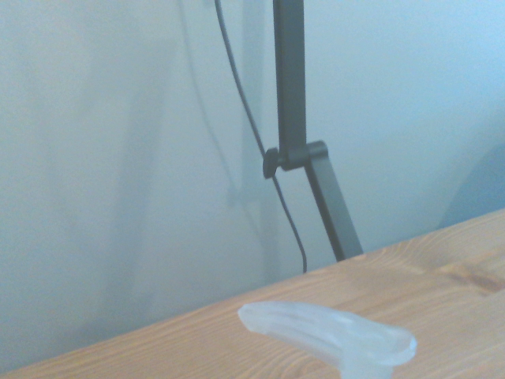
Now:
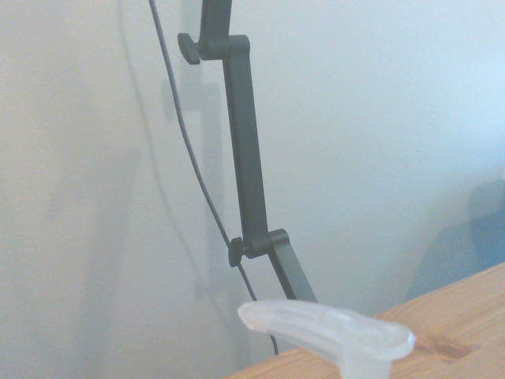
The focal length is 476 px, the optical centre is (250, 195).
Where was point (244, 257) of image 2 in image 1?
[279, 168]
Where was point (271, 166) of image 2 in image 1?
[315, 70]
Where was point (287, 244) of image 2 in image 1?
[325, 158]
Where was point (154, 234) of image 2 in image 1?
[187, 136]
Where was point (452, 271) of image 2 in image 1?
[496, 194]
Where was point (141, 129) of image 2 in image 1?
[177, 19]
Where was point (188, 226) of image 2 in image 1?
[222, 130]
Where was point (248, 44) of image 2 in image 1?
out of view
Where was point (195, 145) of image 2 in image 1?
[235, 42]
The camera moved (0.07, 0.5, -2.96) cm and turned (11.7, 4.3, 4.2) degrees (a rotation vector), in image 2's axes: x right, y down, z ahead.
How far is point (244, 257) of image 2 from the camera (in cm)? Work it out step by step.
Same point in image 1: (279, 168)
Lens distortion: small
Corrected for the turn = (279, 168) rotated by (-11.7, -4.3, -4.2) degrees = (245, 265)
Disparity in y = 265 - 257 = 8 px, too small to triangulate
Depth by eye ≈ 73.0 cm
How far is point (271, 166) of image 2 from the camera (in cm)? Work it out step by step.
Same point in image 1: (315, 70)
Lens distortion: small
Corrected for the turn = (315, 70) rotated by (-11.7, -4.3, -4.2) degrees = (272, 167)
Disparity in x = 272 - 271 = 1 px, too small to triangulate
Depth by eye ≈ 72.0 cm
